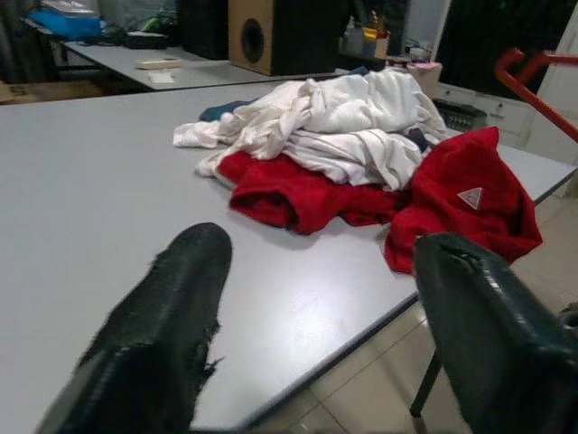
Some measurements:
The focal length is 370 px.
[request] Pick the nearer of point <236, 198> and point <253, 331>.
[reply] point <253, 331>
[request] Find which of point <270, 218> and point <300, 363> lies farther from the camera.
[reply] point <270, 218>
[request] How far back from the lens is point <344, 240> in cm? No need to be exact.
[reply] 36
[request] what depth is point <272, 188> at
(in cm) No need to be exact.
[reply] 37
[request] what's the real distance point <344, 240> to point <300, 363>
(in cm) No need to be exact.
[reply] 15
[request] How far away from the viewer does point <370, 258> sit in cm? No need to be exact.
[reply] 34
